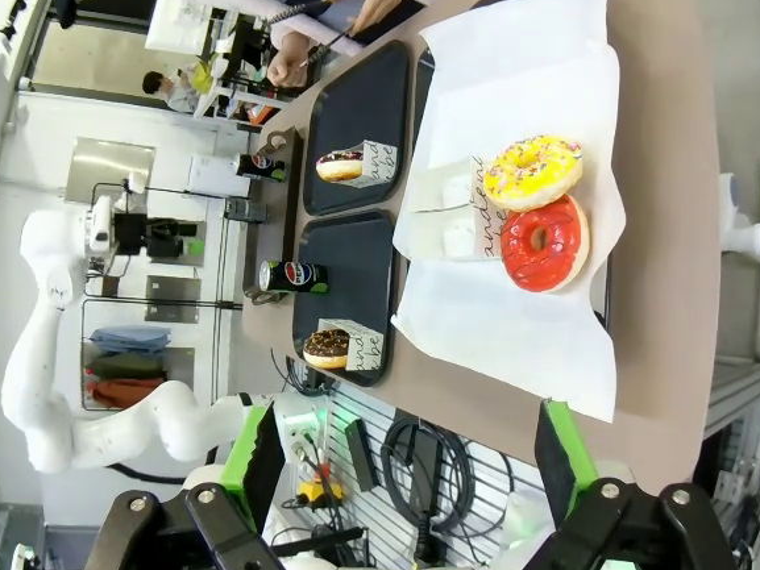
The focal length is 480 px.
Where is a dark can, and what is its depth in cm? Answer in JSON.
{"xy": [286, 277], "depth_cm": 78.2}
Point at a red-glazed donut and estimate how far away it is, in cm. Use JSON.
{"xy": [544, 240], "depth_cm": 41.9}
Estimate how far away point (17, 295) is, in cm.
287.5
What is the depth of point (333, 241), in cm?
83.4
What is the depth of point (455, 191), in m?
0.499
